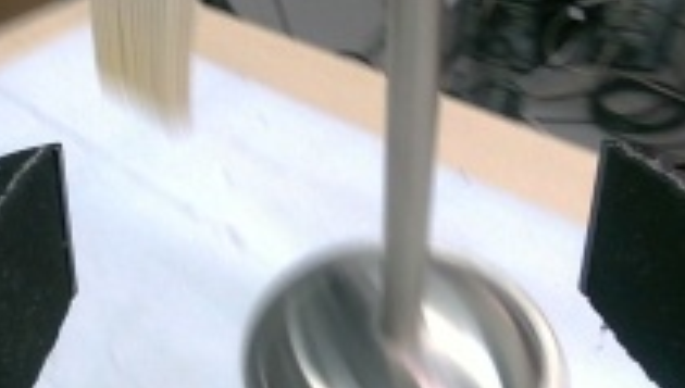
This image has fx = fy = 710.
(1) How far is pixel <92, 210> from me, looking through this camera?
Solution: Approximately 432 mm
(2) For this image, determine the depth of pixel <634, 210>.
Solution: Approximately 98 mm
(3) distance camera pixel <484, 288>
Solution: Approximately 368 mm
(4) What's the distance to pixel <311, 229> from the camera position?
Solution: Approximately 415 mm
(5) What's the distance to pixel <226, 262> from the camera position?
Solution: Approximately 396 mm
